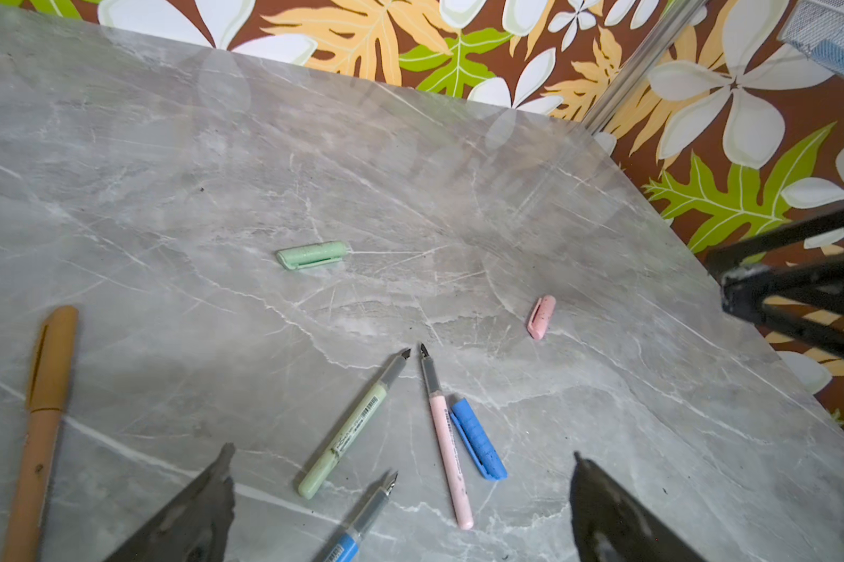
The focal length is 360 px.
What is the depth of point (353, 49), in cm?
49.3
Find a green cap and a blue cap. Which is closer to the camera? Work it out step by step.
Green cap: pixel (313, 255), depth ≈ 30.4 cm
Blue cap: pixel (478, 438), depth ≈ 26.5 cm
Depths: 26.5 < 30.4
Closer to the camera: blue cap
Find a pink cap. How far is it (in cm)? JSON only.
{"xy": [540, 317], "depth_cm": 36.3}
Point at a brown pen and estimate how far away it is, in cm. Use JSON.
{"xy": [39, 445], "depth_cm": 17.6}
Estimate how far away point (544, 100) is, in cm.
69.6
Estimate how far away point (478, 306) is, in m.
0.354
